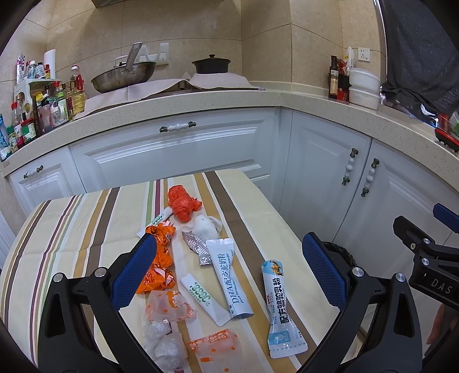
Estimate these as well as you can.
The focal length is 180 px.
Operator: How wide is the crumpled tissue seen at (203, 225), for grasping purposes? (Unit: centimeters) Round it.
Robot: 5 cm
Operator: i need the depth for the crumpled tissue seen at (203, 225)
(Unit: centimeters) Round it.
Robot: I'd estimate 28 cm.
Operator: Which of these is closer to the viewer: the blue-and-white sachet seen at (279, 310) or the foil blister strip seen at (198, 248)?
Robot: The blue-and-white sachet is nearer the lens.
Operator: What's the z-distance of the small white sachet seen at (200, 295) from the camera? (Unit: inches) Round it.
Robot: Depth: 8 in.
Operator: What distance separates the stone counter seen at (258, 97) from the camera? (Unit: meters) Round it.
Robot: Around 0.57 m.
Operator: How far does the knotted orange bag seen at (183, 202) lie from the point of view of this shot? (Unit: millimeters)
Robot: The knotted orange bag seen at (183, 202) sits about 315 mm away.
